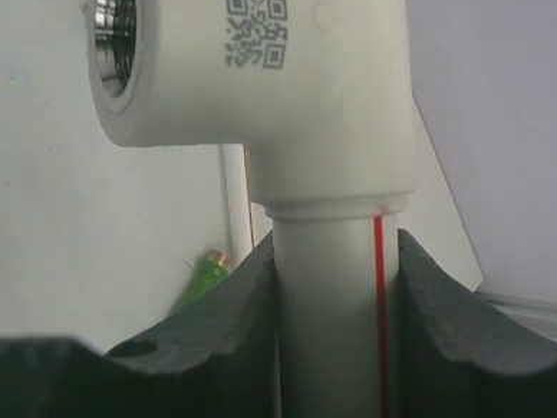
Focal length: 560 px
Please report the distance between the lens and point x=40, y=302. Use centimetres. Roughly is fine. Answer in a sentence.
Point x=40, y=302 sits 44 centimetres from the camera.
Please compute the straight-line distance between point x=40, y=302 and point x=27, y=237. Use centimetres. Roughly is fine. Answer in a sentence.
The Euclidean distance from point x=40, y=302 to point x=27, y=237 measures 5 centimetres.
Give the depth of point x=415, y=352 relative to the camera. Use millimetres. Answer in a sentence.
The range from the camera to point x=415, y=352 is 88 millimetres.
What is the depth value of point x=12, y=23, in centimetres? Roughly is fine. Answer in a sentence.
Point x=12, y=23 sits 43 centimetres from the camera.
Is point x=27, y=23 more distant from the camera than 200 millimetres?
yes
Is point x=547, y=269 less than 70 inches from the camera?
yes
